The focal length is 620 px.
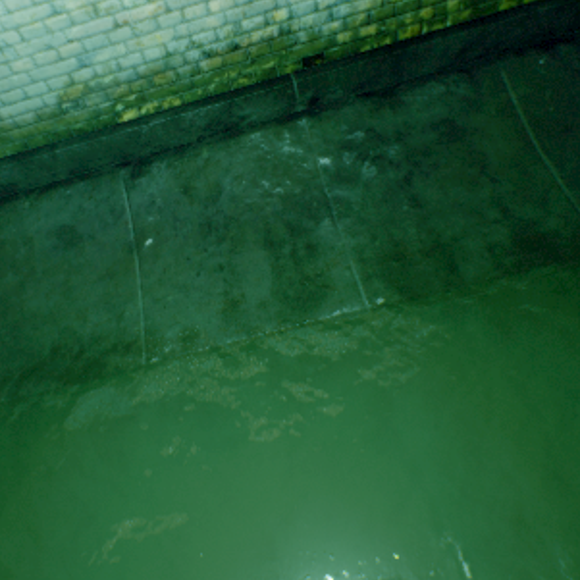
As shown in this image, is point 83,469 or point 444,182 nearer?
point 83,469

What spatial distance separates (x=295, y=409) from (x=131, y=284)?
1.24m

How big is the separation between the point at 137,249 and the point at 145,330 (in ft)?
1.85

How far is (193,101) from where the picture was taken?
3.84 metres

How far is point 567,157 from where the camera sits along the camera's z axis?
3738 millimetres

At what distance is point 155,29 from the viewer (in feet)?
11.1

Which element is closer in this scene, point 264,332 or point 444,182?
point 264,332

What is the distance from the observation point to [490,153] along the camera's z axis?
3.80 metres

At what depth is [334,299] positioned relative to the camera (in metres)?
3.48

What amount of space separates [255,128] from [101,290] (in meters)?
1.43

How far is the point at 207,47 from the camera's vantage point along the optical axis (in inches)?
140

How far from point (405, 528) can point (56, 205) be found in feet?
8.96

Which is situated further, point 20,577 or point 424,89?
point 424,89

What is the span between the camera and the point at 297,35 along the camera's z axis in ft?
11.9

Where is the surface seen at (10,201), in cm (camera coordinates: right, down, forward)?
(-190, -60, 393)

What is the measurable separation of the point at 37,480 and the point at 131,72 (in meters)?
2.37

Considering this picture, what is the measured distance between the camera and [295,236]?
12.2 feet

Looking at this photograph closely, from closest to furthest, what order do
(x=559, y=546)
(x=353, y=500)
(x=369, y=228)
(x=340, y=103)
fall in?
(x=559, y=546), (x=353, y=500), (x=369, y=228), (x=340, y=103)

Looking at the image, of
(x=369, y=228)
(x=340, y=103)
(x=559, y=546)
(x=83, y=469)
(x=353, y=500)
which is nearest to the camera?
(x=559, y=546)

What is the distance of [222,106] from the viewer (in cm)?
380

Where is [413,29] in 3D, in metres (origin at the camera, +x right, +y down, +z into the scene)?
(0.77, -1.65, 3.79)

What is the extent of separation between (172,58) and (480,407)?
8.35 feet

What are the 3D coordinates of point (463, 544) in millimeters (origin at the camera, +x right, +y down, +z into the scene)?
(680, 1005, 2848)
